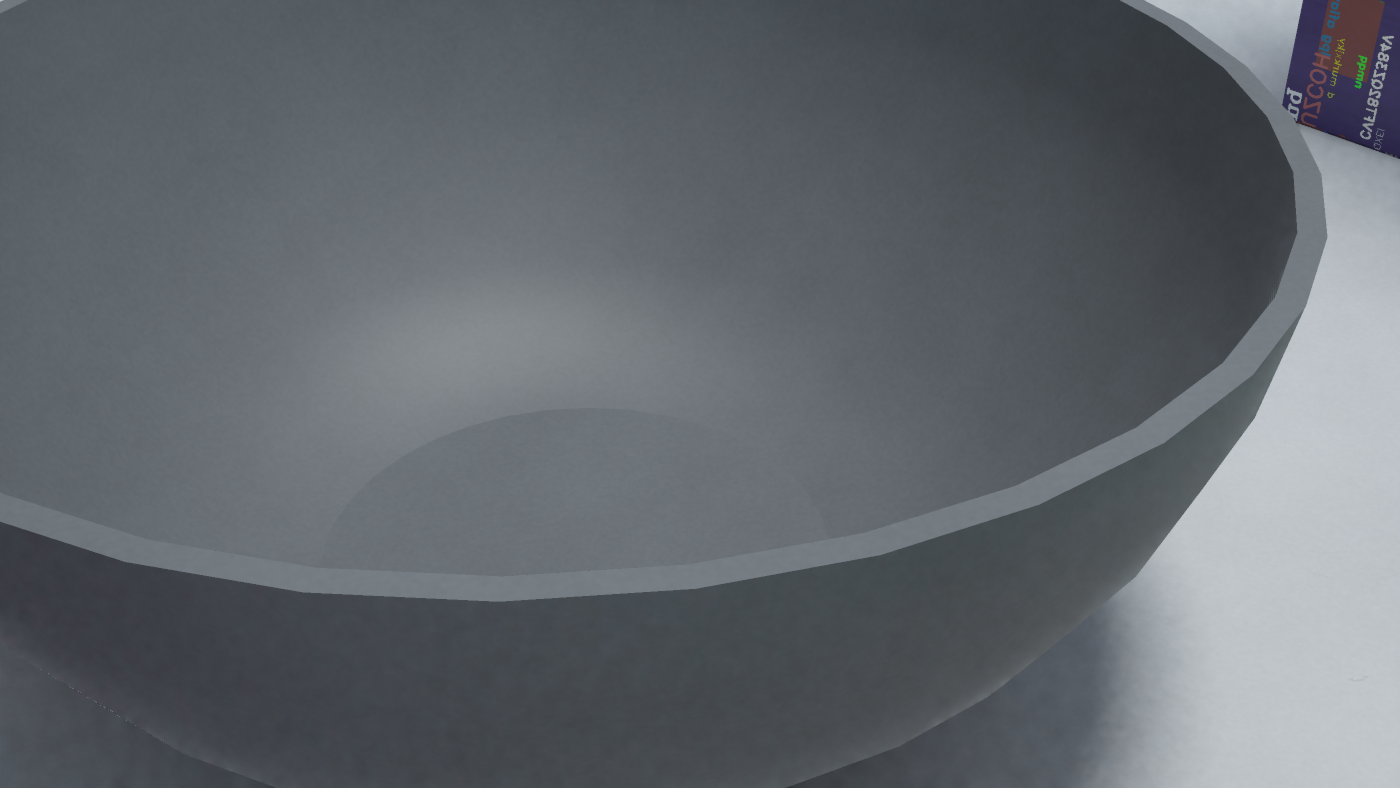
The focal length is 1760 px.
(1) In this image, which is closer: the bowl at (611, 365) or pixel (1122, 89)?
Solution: Pixel (1122, 89) is nearer.
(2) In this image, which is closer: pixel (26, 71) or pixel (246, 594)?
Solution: Pixel (246, 594) is nearer.
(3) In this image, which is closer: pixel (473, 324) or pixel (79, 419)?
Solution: Pixel (79, 419) is nearer.
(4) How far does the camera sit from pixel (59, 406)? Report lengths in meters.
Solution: About 0.23 m.
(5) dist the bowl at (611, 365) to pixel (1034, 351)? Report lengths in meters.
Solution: Around 0.07 m.
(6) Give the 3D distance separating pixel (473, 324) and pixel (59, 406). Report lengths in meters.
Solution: ~0.07 m
